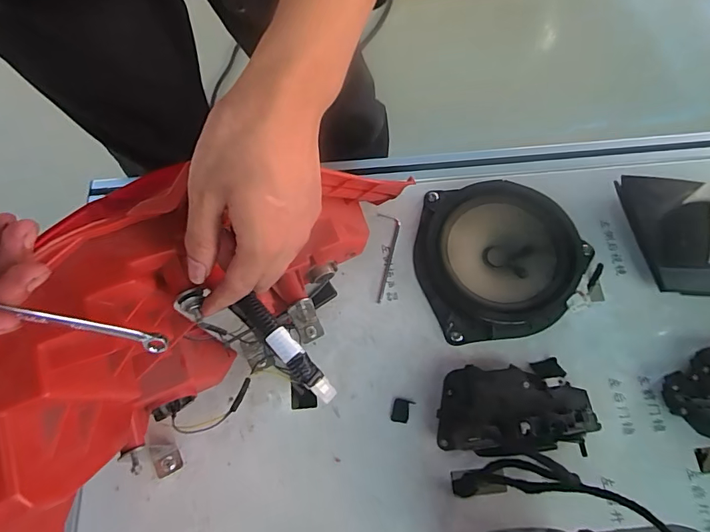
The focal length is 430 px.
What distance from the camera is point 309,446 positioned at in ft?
1.381

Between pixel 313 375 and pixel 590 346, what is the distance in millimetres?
333

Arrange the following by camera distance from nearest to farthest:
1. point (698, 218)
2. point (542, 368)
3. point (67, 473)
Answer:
point (67, 473), point (698, 218), point (542, 368)

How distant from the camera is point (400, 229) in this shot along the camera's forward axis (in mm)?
505

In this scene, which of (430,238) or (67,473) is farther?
(430,238)

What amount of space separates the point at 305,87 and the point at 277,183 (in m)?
0.051

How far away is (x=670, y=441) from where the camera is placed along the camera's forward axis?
420 mm

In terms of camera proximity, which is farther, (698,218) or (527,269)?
(527,269)

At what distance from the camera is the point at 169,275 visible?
0.286m

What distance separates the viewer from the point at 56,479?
9.79 inches

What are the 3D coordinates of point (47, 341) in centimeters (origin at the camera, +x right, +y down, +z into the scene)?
(-18.0, 4.4, 25.4)

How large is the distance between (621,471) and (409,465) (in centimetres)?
19.4

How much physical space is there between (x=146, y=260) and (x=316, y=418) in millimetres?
238

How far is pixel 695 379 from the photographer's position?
41.4 centimetres

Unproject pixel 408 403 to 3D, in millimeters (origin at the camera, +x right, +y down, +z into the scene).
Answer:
(52, 136, 430)

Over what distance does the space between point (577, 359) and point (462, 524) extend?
7.79 inches

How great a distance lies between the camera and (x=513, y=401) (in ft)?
1.308

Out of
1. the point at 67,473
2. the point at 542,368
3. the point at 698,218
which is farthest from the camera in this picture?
the point at 542,368

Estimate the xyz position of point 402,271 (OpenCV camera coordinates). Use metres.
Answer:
(0.053, 0.006, 0.485)

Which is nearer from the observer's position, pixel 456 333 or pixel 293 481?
pixel 293 481

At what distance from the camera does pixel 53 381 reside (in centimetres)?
24.6

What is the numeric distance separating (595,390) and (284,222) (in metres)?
0.373

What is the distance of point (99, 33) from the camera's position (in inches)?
15.57
